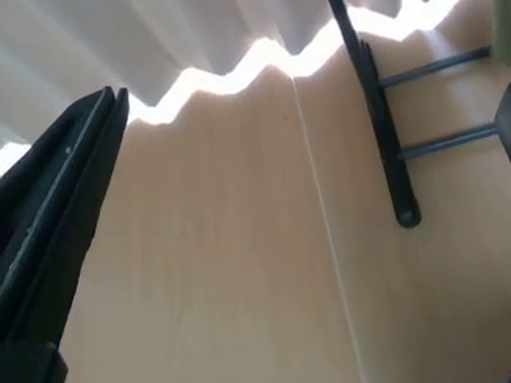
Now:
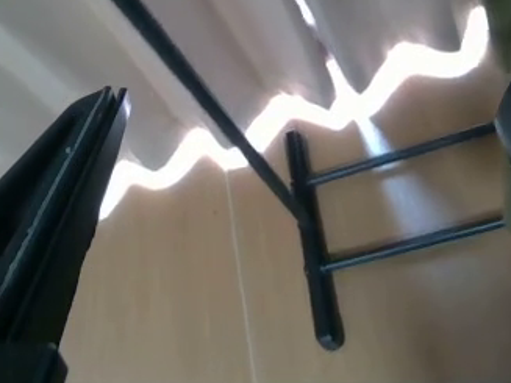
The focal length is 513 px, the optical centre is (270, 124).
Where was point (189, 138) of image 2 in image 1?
[255, 47]
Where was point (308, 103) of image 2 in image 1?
[374, 14]
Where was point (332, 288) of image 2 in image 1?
[406, 174]
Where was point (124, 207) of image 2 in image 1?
[190, 111]
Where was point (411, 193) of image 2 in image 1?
[479, 89]
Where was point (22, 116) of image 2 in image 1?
[107, 18]
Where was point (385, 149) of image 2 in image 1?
[450, 52]
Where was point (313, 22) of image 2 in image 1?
out of view
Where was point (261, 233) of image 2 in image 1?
[333, 132]
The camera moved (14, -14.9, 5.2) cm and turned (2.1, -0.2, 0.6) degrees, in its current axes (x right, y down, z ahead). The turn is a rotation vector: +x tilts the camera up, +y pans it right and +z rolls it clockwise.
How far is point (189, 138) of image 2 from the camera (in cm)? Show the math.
In image 1: (255, 47)
Lens distortion: small
Without the rotation = (255, 47) rotated by (-2.1, 0.2, -0.6) degrees = (256, 66)
Disparity in y = 66 − 138 = -72 px
Pixels from centre = 66 − 124 = -58 px
Depth = (focal length × move down − pixels from centre × move ahead) ÷ disparity = (513 × (-14.9) − (-58) × 5.2) ÷ (-72) = (-7643.7 − (-301.6)) ÷ (-72) = -7342.1 ÷ (-72) = 102.0 cm
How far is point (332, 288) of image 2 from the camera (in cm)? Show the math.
In image 1: (406, 174)
Lens distortion: small
Without the rotation = (406, 174) rotated by (-2.1, 0.2, -0.6) degrees = (409, 192)
Disparity in y = 192 − 288 = -96 px
Pixels from centre = 192 − 124 = 68 px
Depth = (focal length × move down − pixels from centre × move ahead) ÷ disparity = (513 × (-14.9) − 68 × 5.2) ÷ (-96) = (-7643.7 − 353.6) ÷ (-96) = -7997.3 ÷ (-96) = 83.3 cm
